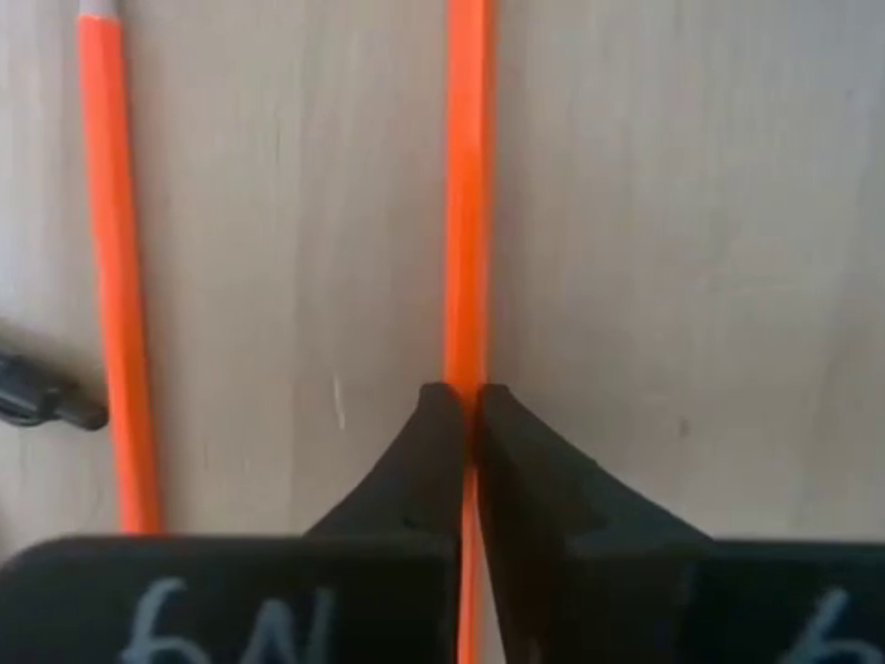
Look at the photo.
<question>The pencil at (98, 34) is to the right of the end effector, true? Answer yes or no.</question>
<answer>No.</answer>
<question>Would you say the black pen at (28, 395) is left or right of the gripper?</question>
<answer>left</answer>
